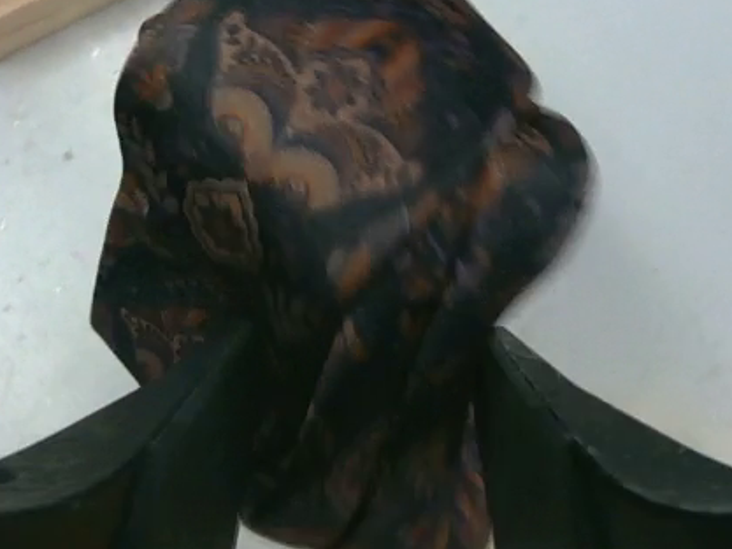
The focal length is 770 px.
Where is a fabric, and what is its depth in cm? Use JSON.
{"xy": [350, 195], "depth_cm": 12.9}
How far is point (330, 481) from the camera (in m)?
0.139
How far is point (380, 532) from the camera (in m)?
0.148
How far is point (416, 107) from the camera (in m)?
0.141
